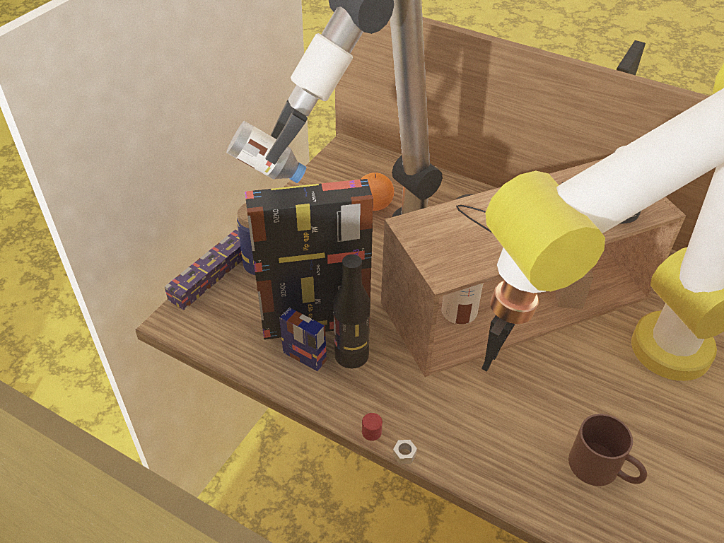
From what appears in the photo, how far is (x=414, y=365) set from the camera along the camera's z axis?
126.8 centimetres

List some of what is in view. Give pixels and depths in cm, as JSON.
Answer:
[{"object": "mug", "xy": [606, 443], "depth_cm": 114.8}, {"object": "bottle", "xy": [351, 316], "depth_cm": 116.3}]

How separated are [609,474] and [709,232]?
15.02 inches

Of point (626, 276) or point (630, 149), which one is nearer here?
point (630, 149)

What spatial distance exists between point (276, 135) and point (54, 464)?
2.142ft

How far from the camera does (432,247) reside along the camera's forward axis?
1174 mm

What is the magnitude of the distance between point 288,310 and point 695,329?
2.130 feet

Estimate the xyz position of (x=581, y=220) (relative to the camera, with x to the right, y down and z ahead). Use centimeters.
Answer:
(25.6, -5.9, 85.7)

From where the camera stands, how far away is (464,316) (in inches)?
51.24

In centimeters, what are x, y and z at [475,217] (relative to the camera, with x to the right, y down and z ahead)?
(18.9, -9.0, 122.5)

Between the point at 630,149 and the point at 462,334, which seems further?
the point at 462,334

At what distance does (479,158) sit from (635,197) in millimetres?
724

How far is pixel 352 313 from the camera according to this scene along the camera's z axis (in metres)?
1.160

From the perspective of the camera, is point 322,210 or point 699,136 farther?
point 322,210

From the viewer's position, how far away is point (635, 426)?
46.72 inches

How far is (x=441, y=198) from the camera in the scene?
5.186 ft

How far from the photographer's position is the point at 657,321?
4.161 feet

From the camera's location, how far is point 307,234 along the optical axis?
1.141 m
